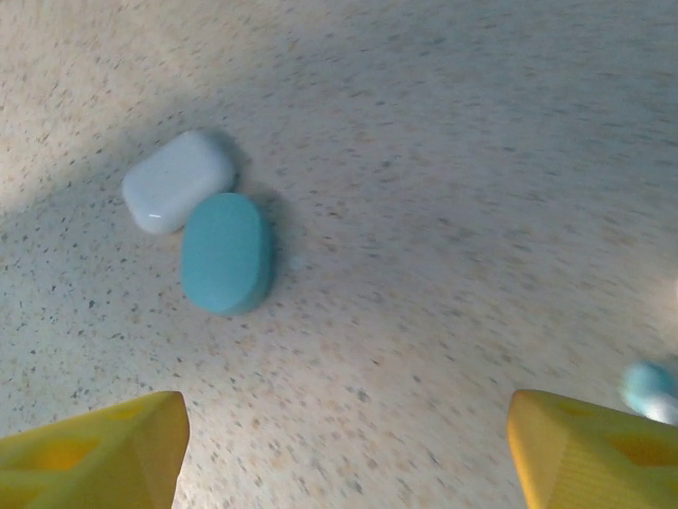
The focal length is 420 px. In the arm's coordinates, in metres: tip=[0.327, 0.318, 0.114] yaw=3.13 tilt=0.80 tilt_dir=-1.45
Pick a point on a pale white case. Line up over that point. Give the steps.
Pale white case: at (178, 180)
Spot straight below the gripper: (377, 406)
Offset right in the image: about -0.097 m
Offset up in the image: about 0.112 m
Image right, in the arm's axes = (cos(yaw), sin(yaw)) = (cos(3.13), sin(3.13)) = (-1.000, 0.012)
Image up, in the arm's axes = (-sin(yaw), cos(yaw)) = (-0.012, -1.000)
Move = offset right * image right + offset up * image up = -0.097 * (-1.000, 0.012) + 0.112 * (-0.012, -1.000) = (0.096, -0.113) m
Goal = tip + move = (0.327, 0.318) + (0.096, -0.113) = (0.423, 0.205) m
Length of the move = sqrt(0.096^2 + (-0.113)^2) = 0.148 m
Lined up before the move (within 0.02 m)? 0.148 >= 0.02, so no
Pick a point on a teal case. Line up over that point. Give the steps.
Teal case: at (225, 252)
Spot straight below the gripper: (377, 406)
Offset right in the image: about -0.067 m
Offset up in the image: about 0.069 m
Image right, in the arm's axes = (cos(yaw), sin(yaw)) = (cos(3.13), sin(3.13)) = (-1.000, 0.012)
Image up, in the arm's axes = (-sin(yaw), cos(yaw)) = (-0.012, -1.000)
Move = offset right * image right + offset up * image up = -0.067 * (-1.000, 0.012) + 0.069 * (-0.012, -1.000) = (0.066, -0.070) m
Goal = tip + move = (0.327, 0.318) + (0.066, -0.070) = (0.393, 0.248) m
Length of the move = sqrt(0.066^2 + (-0.070)^2) = 0.096 m
Lined up before the move (within 0.02 m)? 0.096 >= 0.02, so no
